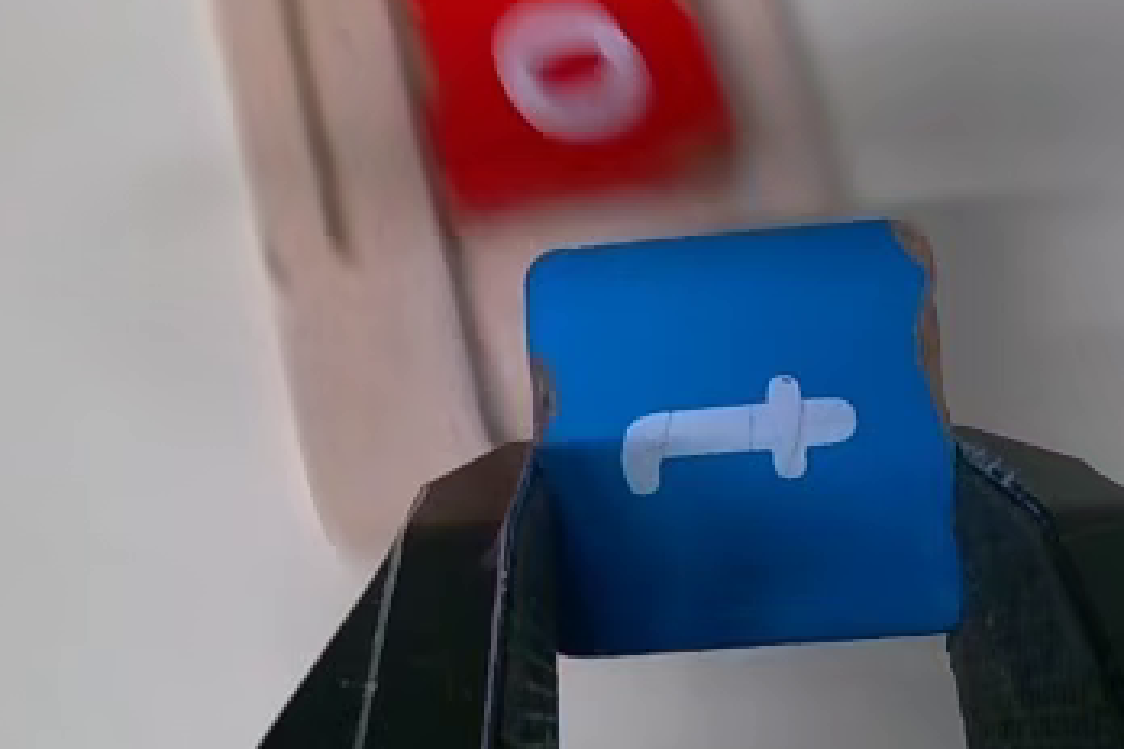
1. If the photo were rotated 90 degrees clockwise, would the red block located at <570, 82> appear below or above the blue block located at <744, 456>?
above
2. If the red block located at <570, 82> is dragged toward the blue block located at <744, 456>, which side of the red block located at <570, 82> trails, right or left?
left
